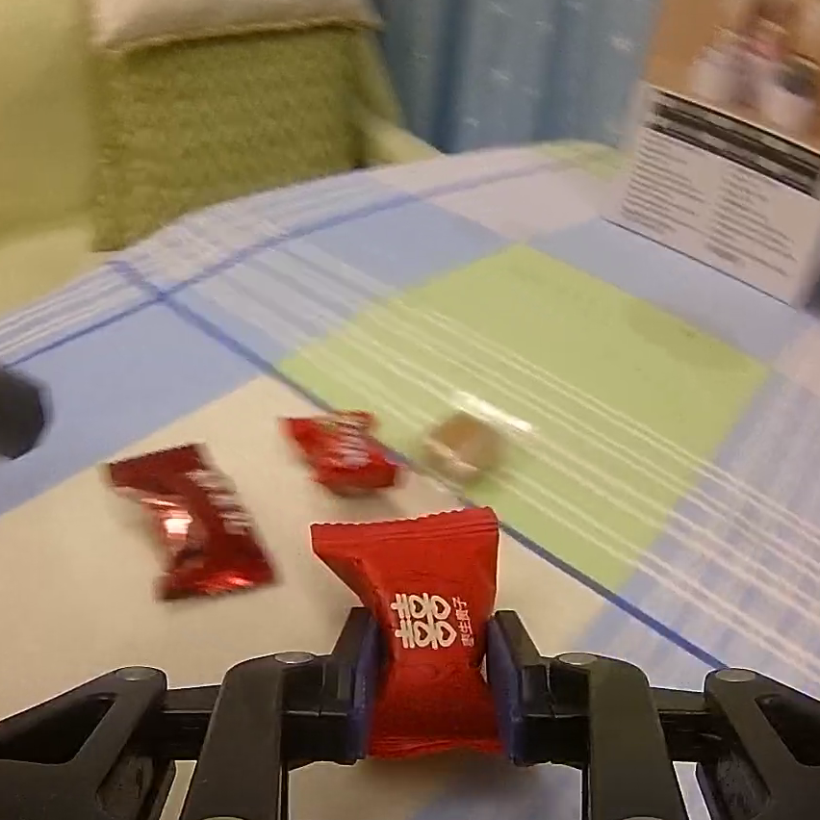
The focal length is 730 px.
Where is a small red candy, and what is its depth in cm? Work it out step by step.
Position in the image: (340, 451)
Opposite edges: (310, 466), (371, 437)
Apparent span = √((371 − 310)² + (466 − 437)²) = 68 px
True span ≈ 2.0 cm
Depth = focal length × true span / apparent span = 730 × 2.0 / 68 = 21.5 cm
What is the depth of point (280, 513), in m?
0.207
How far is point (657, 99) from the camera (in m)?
0.367
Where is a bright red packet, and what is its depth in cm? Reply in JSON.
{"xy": [425, 577], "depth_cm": 14.6}
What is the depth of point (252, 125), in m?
0.939
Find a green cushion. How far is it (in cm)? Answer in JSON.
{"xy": [195, 121], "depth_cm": 90.5}
